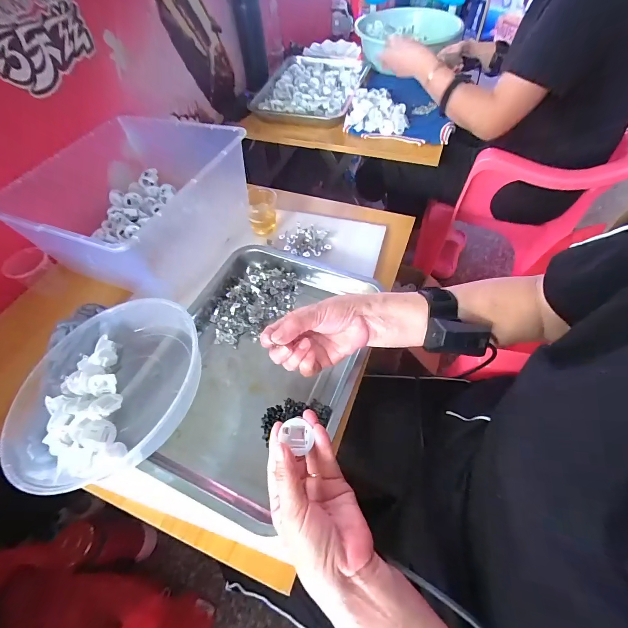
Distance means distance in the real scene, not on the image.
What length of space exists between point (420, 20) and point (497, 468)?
109.9 cm

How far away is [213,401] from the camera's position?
1.426 feet

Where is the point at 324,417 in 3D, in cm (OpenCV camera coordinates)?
(1.4, 13.4, 40.8)

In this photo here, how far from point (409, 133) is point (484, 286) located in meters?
0.543

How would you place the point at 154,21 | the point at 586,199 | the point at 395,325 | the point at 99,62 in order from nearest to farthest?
the point at 395,325
the point at 99,62
the point at 154,21
the point at 586,199

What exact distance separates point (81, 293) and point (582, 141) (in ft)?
3.655

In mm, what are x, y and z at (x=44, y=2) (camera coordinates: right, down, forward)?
(-410, -474, 504)

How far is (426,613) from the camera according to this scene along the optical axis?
0.238 metres

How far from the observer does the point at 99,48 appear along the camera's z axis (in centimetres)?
59.1

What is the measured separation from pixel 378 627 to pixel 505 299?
330mm

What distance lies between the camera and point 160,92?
73.4 centimetres

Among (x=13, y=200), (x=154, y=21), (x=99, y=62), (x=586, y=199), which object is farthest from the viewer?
(x=586, y=199)

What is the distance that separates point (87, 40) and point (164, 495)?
2.450 ft

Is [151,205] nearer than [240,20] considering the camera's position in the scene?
Yes

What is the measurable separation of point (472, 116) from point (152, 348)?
72.7 cm

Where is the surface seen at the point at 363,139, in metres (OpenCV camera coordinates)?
(0.117, -0.410, 0.758)

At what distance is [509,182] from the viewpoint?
0.733 metres

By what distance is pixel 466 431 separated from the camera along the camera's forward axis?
365 millimetres

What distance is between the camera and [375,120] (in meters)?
0.746

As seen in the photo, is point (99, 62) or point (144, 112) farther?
point (144, 112)

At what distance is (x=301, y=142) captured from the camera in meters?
0.798

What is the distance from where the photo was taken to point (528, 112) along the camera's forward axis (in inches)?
24.97

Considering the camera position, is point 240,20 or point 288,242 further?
point 240,20
